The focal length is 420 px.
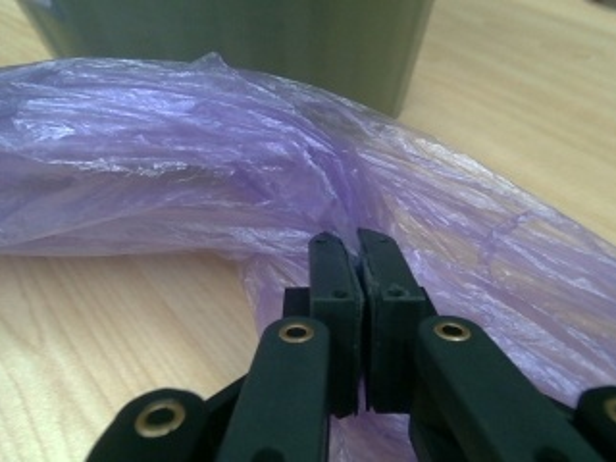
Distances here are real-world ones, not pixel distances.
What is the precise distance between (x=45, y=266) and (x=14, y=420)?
5.3cm

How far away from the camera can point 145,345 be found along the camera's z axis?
0.133 meters

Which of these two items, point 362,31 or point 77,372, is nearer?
point 77,372

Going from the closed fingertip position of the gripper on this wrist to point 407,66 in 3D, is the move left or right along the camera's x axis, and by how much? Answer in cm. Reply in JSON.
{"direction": "right", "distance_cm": 3.3}

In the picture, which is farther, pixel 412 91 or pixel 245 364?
pixel 412 91

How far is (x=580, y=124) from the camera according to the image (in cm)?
20.0

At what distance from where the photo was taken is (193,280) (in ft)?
0.481

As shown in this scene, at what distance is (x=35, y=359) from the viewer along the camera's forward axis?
0.428ft

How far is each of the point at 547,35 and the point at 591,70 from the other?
0.041 metres

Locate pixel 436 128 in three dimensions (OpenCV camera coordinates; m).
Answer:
(0.061, -0.049, 0.199)

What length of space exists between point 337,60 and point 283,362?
12.8cm

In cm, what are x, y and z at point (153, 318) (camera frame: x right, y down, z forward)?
(-5.1, 2.9, 13.9)

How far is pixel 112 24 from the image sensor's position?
0.138 m

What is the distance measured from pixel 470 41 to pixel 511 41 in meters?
0.025

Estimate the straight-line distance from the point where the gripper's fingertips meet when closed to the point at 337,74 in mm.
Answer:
85

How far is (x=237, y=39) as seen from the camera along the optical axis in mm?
144

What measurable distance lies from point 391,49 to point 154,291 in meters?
0.128

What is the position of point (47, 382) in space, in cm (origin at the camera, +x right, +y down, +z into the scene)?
(-7.8, 4.5, 12.6)

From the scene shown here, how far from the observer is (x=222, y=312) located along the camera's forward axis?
135mm

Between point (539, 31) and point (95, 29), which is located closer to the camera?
point (95, 29)

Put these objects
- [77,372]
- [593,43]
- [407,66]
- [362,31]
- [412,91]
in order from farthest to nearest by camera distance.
[593,43], [412,91], [407,66], [362,31], [77,372]

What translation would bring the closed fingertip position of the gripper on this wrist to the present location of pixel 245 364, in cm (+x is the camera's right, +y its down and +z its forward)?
(-2.9, 3.5, 1.6)

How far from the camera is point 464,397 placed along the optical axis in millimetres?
54

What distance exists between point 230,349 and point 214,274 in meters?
0.025

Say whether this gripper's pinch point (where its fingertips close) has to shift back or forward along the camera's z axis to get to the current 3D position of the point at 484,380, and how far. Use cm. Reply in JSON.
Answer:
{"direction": "back", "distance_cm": 5.6}

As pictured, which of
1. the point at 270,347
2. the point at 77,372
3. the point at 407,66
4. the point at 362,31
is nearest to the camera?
the point at 270,347

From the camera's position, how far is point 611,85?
220 mm
